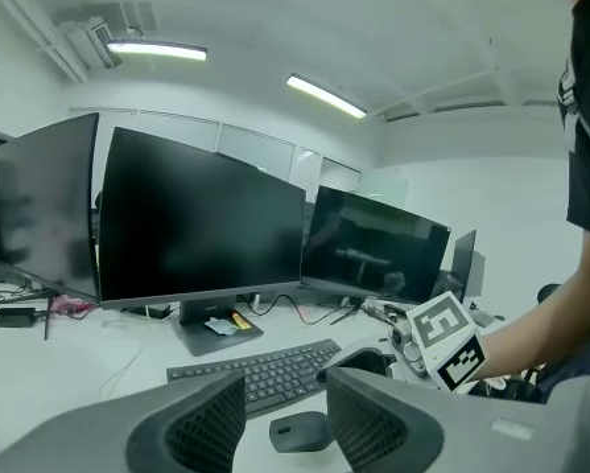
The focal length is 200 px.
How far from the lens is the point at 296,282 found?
0.641m

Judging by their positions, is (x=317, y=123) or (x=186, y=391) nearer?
(x=186, y=391)

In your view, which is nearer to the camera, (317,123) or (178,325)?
(178,325)

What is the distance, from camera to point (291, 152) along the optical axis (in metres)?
3.188

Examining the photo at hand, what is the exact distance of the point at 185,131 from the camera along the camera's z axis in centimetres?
252.3

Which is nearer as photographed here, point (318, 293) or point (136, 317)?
point (136, 317)

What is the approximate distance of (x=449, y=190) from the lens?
8.145 feet

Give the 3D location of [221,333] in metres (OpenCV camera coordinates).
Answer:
(-0.191, 0.245, 0.450)

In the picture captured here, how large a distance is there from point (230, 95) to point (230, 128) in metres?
0.539

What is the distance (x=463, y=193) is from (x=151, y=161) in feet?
10.731

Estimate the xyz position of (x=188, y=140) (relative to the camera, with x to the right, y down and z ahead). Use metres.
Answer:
(-1.480, -1.401, 2.554)

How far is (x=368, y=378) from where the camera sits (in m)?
0.079

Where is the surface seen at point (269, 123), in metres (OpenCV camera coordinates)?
(-0.377, -1.780, 2.988)

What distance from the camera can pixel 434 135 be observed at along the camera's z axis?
9.199 ft

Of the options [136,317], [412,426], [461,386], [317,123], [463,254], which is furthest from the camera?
[317,123]

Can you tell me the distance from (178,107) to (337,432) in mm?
3508

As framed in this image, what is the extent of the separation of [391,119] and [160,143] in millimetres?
4576

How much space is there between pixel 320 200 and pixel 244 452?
662 mm

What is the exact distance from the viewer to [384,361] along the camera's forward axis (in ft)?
0.697

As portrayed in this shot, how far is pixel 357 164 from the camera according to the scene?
3675 millimetres

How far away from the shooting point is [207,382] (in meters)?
0.075

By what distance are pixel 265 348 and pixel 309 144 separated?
338.5cm

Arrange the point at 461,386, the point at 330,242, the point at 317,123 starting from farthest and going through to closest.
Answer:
the point at 317,123 → the point at 330,242 → the point at 461,386
